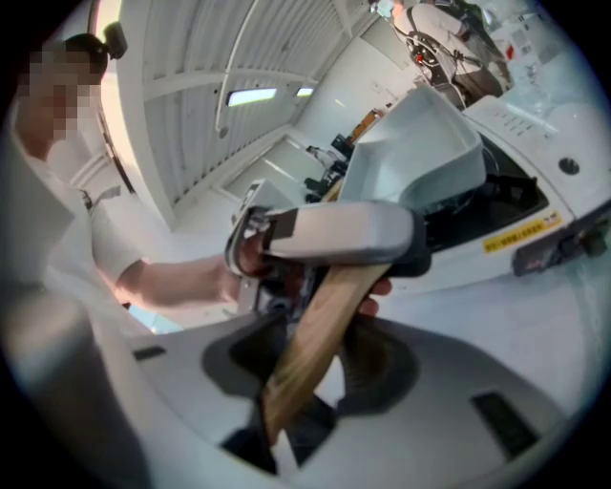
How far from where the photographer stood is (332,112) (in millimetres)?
4050

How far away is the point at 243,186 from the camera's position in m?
3.239

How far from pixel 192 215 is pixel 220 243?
2.449 feet

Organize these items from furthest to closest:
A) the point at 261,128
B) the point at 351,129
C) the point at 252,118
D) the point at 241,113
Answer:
the point at 351,129 > the point at 261,128 > the point at 252,118 > the point at 241,113

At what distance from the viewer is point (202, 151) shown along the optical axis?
1.861 meters

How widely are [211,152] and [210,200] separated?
91.1 centimetres

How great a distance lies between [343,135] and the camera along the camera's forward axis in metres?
4.511

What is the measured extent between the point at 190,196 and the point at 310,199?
2.865 m

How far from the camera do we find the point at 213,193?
2.513 m

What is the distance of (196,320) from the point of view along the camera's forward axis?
1.799m

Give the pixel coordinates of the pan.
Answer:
[414, 153]

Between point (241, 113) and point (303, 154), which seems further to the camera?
point (303, 154)

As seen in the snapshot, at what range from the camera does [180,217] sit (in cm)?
204.4

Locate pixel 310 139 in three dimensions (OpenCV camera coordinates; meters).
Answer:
(0.047, -4.011, 5.066)

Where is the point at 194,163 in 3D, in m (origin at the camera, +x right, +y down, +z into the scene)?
(-1.920, -1.274, 1.847)

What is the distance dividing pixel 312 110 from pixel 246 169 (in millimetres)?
3438

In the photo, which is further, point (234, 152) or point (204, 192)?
point (234, 152)

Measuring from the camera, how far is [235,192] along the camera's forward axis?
3074mm
